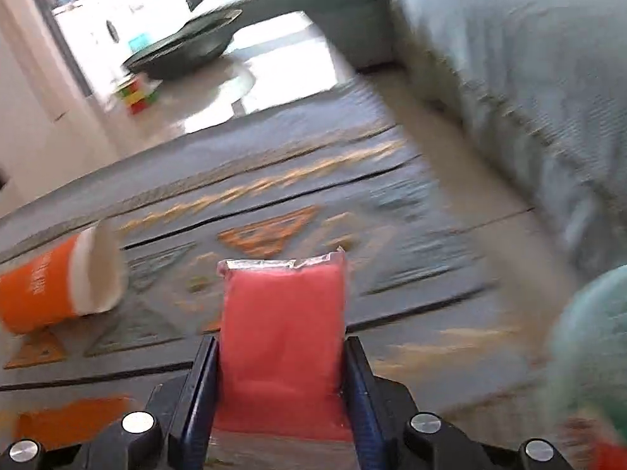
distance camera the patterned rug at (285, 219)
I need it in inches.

11.2

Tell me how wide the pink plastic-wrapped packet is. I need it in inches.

1.4

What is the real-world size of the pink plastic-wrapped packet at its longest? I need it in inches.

2.1

